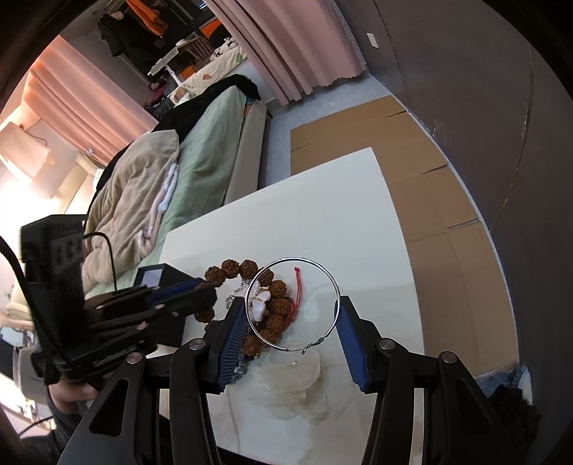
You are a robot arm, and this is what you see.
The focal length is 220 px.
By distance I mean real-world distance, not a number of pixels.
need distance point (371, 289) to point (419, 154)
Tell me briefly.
Around 81.4cm, point to point.
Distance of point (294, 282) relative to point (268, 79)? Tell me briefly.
Somewhere around 153.6cm.
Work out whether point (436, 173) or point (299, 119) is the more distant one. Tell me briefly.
Point (299, 119), by depth.
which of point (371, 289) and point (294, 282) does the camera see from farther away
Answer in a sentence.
It's point (294, 282).
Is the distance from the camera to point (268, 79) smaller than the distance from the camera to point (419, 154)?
no
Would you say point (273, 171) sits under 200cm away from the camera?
yes
